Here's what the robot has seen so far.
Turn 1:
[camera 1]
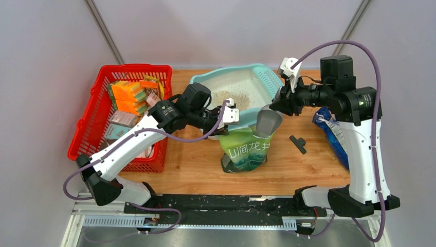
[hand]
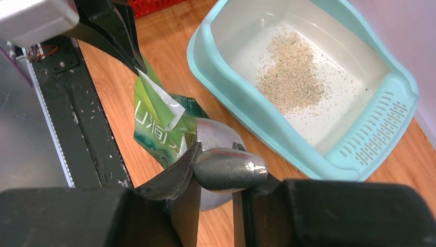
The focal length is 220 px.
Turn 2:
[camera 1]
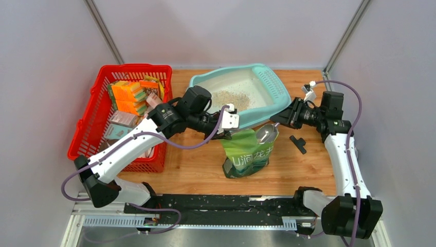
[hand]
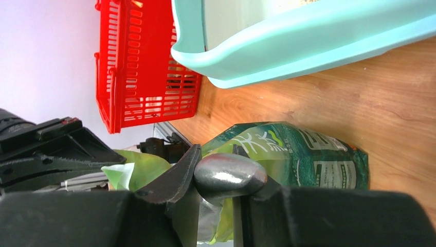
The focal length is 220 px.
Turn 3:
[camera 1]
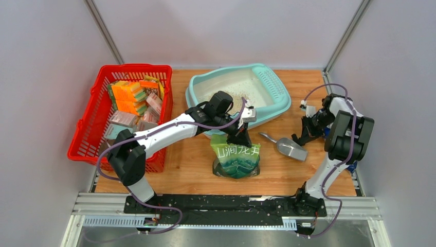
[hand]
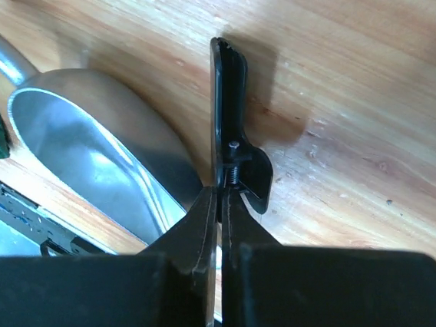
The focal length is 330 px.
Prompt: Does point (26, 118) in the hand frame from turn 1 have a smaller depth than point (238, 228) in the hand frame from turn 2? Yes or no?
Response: no

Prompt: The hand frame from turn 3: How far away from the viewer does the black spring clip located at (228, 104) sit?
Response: 12.9 cm

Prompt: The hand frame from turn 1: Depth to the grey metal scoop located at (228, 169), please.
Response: 8.5 cm

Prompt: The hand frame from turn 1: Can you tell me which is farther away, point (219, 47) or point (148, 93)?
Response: point (219, 47)

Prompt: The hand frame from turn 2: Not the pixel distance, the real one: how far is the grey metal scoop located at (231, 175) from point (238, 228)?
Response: 3.2 cm

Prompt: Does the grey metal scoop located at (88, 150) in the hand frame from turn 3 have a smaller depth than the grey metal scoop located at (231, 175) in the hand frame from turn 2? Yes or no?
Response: no

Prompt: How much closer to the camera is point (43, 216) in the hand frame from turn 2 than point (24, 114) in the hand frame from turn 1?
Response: 49.0 cm

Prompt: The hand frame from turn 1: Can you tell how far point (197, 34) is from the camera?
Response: 40.8 cm

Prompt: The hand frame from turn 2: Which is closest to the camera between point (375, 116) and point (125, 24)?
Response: point (375, 116)

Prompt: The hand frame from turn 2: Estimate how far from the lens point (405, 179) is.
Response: 25.6 cm

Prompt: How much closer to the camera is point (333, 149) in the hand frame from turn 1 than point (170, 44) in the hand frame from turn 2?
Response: 8.2 cm

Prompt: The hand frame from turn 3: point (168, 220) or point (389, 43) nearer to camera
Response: point (389, 43)

